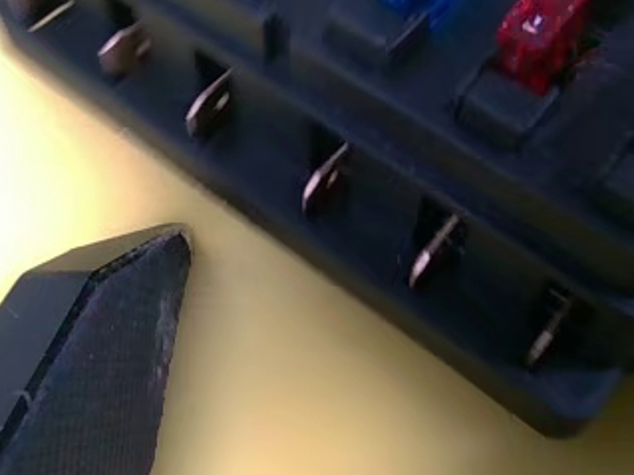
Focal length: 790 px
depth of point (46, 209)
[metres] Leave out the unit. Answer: 0.111
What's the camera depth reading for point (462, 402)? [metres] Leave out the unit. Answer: 0.097
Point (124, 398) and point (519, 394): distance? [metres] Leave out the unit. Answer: 0.041
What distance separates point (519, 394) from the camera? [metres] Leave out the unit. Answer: 0.083
